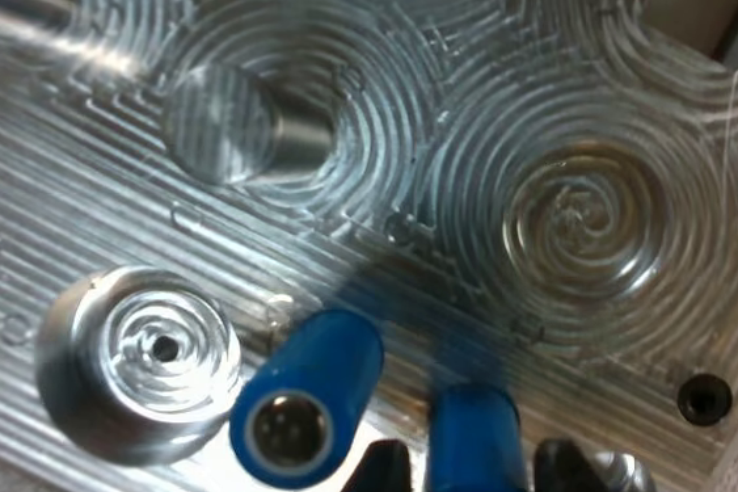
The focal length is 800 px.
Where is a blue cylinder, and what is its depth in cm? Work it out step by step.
Pixel: (295, 415)
Edge pixels: (258, 372), (358, 422)
Size in the image = sqrt((358 - 258)^2 + (422 - 372)^2) = 112 px
Physical size ≈ 1.6 cm
Distance from the camera = focal length * physical size / size in the image = 800 * 1.6 / 112 = 11.4 cm
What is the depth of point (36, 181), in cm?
15.4
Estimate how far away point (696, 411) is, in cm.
15.8
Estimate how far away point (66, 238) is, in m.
0.156
